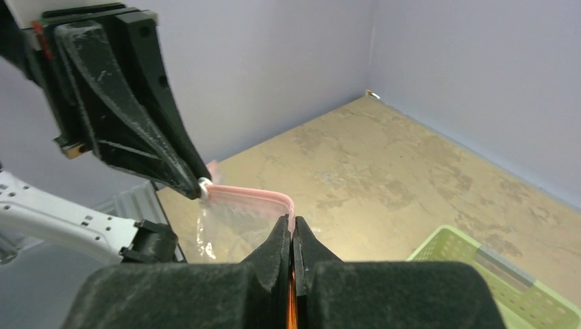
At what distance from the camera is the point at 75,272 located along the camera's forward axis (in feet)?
1.893

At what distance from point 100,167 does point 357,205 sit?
1.925 ft

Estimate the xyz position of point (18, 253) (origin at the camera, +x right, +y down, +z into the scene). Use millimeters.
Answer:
(-582, 179, 616)

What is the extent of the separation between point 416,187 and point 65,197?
2.610 feet

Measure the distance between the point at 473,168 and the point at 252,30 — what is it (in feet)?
2.032

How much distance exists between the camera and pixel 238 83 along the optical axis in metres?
0.741

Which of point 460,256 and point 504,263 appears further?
point 460,256

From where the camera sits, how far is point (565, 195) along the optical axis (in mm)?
638

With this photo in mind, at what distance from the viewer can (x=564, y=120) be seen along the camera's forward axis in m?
0.589

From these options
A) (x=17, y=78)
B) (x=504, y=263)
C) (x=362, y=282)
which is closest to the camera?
(x=362, y=282)

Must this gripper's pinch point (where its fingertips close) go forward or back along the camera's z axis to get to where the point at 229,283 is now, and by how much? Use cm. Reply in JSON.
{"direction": "back", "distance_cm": 11.5}

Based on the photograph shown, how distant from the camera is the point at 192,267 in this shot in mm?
33

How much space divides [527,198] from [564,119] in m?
0.174

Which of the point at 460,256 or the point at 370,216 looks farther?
the point at 370,216

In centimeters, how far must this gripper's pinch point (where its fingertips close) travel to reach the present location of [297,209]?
51.6

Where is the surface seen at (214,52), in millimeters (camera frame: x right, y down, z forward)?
(-184, -260, 665)

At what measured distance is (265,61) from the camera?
74.8cm

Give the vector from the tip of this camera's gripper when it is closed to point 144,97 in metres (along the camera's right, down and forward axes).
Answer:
(-0.102, -0.074, 0.054)

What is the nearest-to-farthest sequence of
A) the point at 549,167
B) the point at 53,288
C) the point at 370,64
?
the point at 53,288 < the point at 549,167 < the point at 370,64

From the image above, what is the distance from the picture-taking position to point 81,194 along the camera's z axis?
2.222 ft

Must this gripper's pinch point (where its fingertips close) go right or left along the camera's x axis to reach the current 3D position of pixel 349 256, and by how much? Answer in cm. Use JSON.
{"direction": "right", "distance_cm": 10.3}

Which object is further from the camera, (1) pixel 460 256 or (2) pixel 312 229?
(2) pixel 312 229

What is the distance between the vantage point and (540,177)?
66.8 centimetres

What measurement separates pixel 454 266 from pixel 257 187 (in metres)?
0.692

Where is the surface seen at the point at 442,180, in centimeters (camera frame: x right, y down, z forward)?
(34.2, 2.9, 69.2)

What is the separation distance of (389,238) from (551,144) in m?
0.407

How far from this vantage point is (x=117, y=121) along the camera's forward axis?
0.205 m
